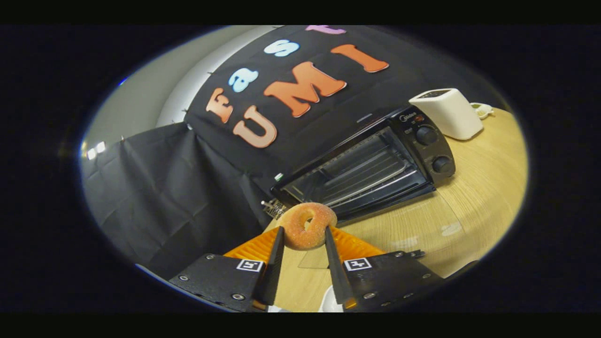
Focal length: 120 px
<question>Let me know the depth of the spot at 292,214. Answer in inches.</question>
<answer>About 6.1 inches.</answer>
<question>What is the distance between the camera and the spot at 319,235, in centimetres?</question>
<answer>About 13.5 centimetres.</answer>
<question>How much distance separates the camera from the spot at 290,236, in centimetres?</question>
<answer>About 13.6 centimetres.</answer>
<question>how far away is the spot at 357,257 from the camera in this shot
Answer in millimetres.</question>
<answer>About 77 millimetres.</answer>
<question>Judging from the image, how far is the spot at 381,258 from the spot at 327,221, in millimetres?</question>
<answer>About 88 millimetres.</answer>
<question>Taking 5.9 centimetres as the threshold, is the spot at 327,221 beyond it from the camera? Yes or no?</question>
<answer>Yes.</answer>
